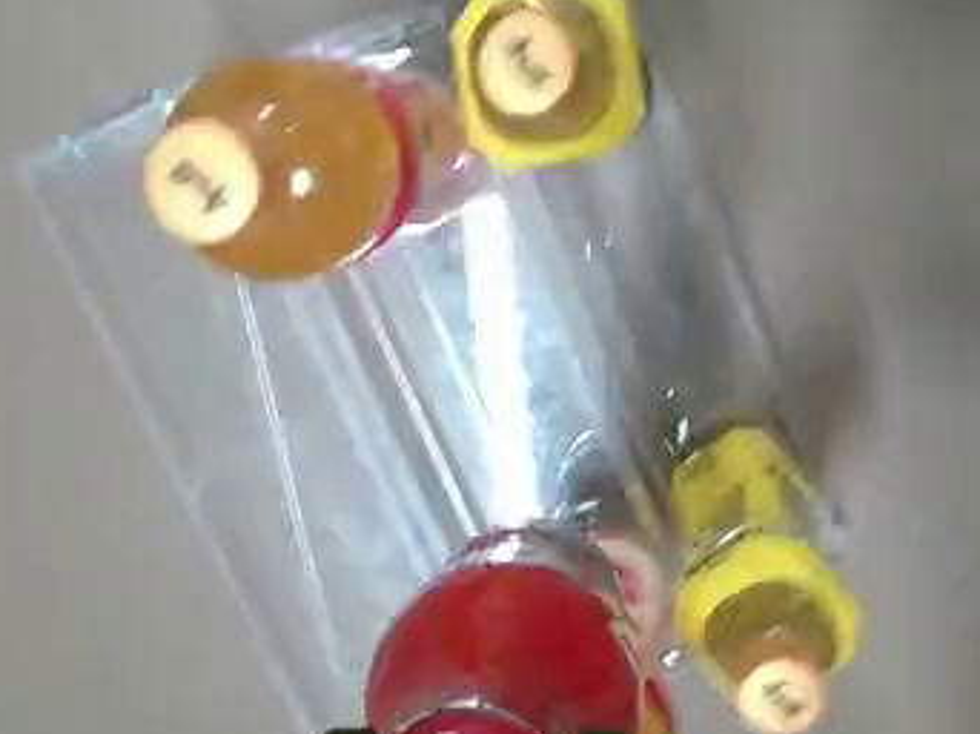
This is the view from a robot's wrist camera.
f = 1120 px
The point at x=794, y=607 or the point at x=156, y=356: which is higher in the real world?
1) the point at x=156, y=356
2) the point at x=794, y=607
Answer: 2
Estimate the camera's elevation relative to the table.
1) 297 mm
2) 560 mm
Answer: 2
